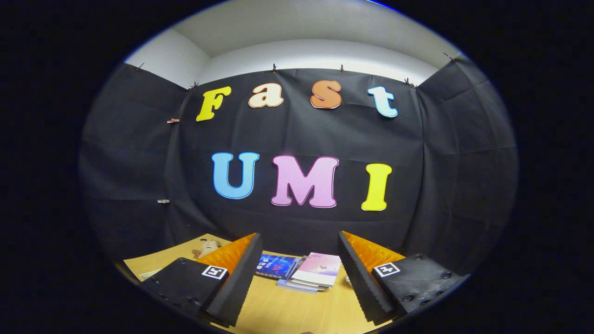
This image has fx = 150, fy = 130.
Seen from the camera, of the spot at (397, 171) and the spot at (345, 279) the further one is the spot at (397, 171).
The depth of the spot at (209, 197) is 914 mm.
The spot at (268, 100) is at a depth of 876 mm.
Of the spot at (221, 98) and the spot at (341, 223), the one farther from the camera is the spot at (221, 98).
The spot at (336, 206) lies at roughly 806 mm from the camera.
